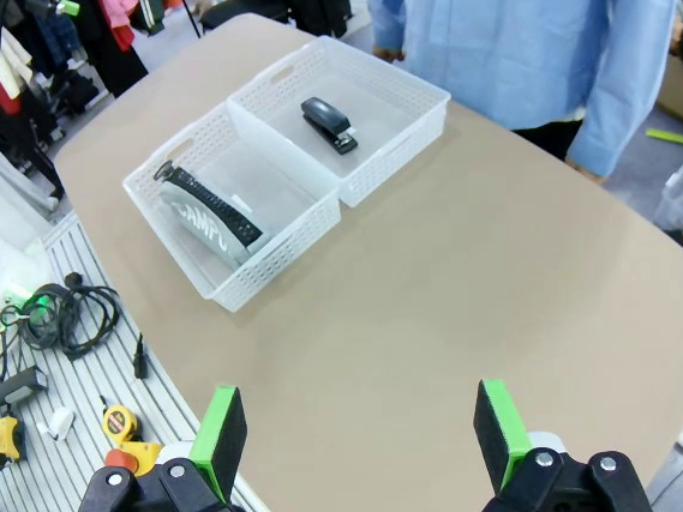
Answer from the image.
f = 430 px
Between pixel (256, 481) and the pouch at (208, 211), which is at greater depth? The pouch at (208, 211)
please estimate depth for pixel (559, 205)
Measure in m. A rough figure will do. 0.54 m
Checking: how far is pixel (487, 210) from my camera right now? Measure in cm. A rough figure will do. 56 cm
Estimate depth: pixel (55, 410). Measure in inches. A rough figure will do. 27 in
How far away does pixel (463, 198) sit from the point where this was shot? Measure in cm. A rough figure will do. 57 cm
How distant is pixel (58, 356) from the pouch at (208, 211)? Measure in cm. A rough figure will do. 52 cm
